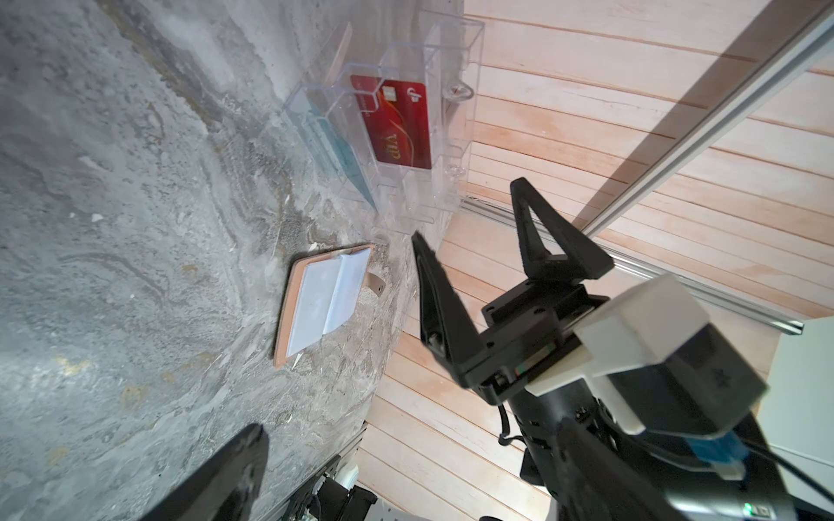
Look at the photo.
### What lateral correction lines the TCP up with the red VIP card, in cm?
left 0.9 centimeters

### Along the approach direction, how far is the red VIP card past the fingertips, in cm?
18.5 centimeters

